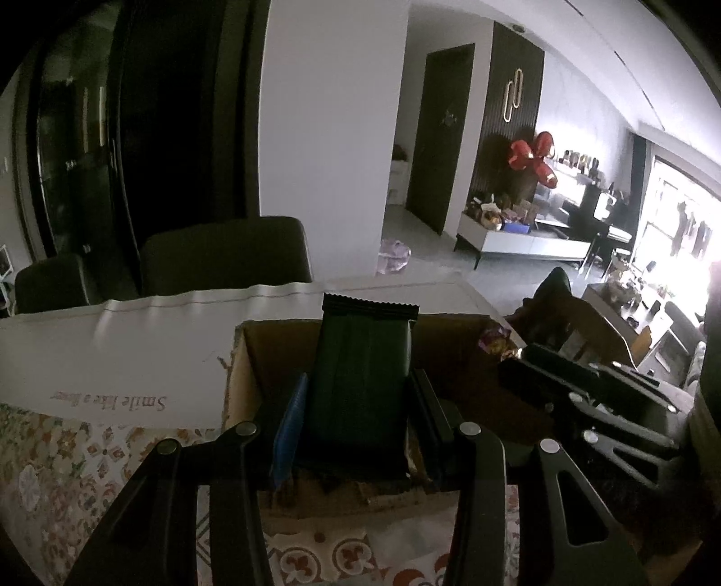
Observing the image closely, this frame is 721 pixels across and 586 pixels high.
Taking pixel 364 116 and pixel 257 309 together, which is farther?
pixel 364 116

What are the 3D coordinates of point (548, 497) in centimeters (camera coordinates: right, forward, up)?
(4.6, 4.2, -4.6)

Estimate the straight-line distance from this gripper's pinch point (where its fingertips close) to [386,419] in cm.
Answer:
3.1

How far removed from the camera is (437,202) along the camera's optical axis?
106.27 inches

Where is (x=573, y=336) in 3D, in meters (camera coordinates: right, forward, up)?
(0.493, 0.487, -0.068)

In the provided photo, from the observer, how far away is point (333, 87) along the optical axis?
87.0 centimetres

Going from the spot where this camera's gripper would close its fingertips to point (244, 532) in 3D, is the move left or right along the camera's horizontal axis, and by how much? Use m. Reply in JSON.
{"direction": "left", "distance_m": 0.023}

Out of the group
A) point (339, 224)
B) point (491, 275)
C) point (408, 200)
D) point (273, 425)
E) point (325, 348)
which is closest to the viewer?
point (273, 425)

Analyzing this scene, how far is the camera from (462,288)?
570mm

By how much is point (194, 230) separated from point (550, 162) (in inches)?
119.84

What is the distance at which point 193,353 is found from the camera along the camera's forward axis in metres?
0.362

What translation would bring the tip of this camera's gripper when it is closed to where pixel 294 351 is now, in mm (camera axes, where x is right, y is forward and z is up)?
(-53, 98, -3)

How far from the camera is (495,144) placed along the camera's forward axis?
6.232 ft

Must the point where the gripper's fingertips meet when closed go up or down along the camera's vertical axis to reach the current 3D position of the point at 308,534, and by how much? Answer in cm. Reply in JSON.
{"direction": "down", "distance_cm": 18.5}

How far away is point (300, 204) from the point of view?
1168 mm

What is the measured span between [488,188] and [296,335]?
8.396 feet

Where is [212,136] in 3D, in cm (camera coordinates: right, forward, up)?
(-66.4, 97.2, 78.4)

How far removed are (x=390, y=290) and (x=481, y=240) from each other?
1.861 meters

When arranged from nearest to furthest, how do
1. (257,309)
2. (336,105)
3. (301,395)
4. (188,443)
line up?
(301,395) < (188,443) < (257,309) < (336,105)

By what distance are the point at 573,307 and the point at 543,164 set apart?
2.176 metres

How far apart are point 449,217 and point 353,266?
1552 millimetres

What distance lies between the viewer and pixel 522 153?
1838 millimetres

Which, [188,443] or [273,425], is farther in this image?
[188,443]

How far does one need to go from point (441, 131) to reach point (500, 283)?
1.708 m

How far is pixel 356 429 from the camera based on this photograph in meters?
0.102

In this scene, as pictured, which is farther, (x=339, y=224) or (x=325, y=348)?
(x=339, y=224)

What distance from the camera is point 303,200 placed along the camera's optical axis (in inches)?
45.68
